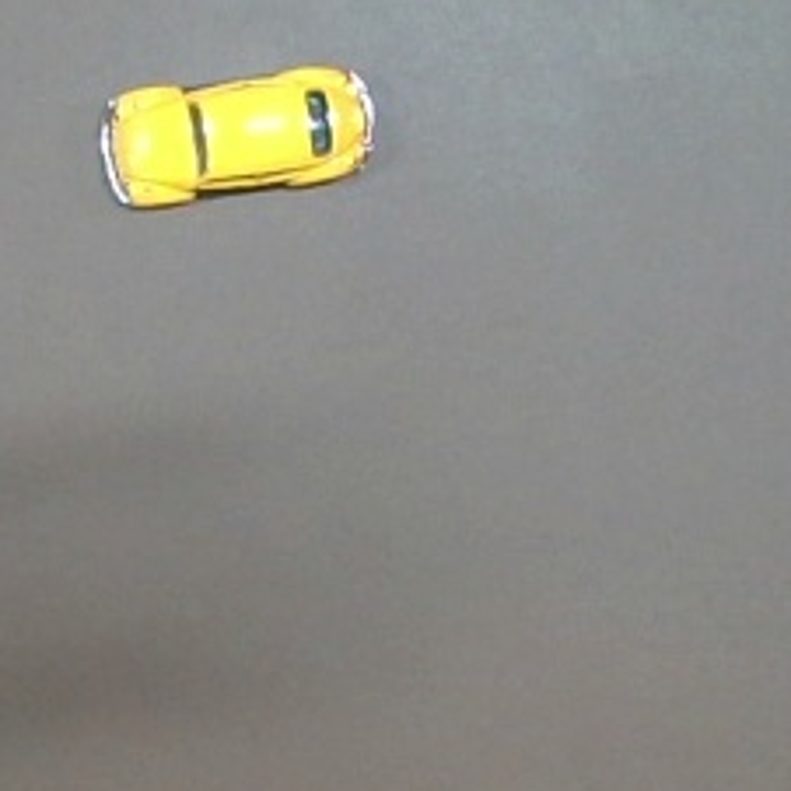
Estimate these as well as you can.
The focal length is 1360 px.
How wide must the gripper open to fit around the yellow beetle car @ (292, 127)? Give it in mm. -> I'd say 42 mm.
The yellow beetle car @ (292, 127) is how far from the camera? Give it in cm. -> I'd estimate 56.1 cm.
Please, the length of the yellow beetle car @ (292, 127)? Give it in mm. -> Probably 116 mm.
